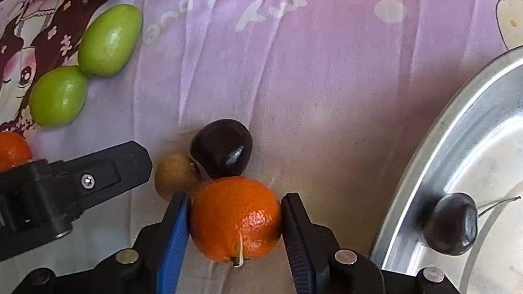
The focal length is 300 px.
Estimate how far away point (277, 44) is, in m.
0.164
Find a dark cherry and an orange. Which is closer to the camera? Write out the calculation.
Dark cherry: at (222, 146), depth: about 14.0 cm
Orange: at (236, 214), depth: about 10.5 cm
Depths: 10.5 < 14.0
Closer: orange
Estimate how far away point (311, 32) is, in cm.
15.9
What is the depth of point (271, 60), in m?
0.162
